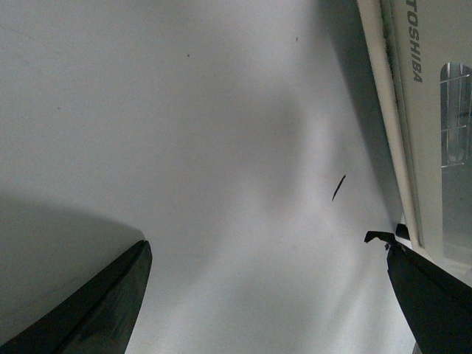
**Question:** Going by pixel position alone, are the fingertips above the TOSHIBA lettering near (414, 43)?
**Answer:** No

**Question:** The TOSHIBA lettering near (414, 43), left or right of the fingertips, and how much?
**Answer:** Right 6.8 centimetres

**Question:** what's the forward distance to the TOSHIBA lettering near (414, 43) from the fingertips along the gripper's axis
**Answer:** 6.0 centimetres

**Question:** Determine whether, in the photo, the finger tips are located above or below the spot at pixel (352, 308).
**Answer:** Above

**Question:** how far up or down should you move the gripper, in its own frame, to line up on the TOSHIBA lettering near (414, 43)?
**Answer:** Up 5.8 centimetres

